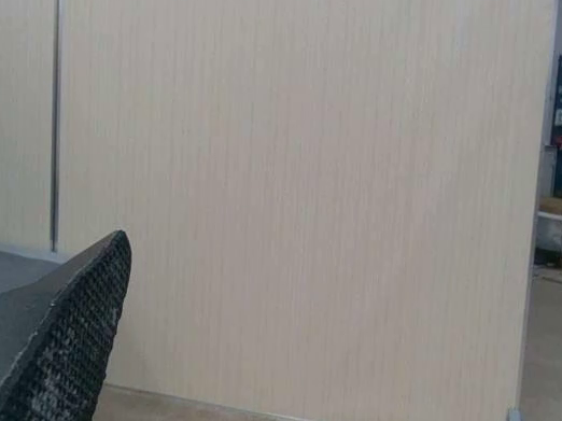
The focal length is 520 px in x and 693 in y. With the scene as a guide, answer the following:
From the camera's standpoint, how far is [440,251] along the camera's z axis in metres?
1.336

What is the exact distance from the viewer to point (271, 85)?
1.391 meters

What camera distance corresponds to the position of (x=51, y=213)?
1.541 m

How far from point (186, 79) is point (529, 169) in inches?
35.45

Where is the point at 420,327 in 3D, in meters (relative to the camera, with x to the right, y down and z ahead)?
(0.368, 0.232, 1.362)

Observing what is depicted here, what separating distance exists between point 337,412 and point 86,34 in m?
1.040

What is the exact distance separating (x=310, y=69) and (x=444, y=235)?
469 mm

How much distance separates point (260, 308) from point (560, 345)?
1.557m

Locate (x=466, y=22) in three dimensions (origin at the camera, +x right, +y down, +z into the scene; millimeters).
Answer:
(458, -346, 1281)

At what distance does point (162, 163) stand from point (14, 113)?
17.66 inches

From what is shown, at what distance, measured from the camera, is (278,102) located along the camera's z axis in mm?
1392

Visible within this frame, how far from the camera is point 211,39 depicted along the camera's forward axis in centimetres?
141.3

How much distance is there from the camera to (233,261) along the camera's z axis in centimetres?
145.1

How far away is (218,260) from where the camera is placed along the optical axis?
1.459 meters

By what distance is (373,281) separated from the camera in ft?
4.520

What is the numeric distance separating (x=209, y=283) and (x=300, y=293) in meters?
0.257

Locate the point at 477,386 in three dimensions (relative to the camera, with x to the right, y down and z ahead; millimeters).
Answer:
(516, 345, 1344)

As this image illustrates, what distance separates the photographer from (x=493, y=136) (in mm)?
1288
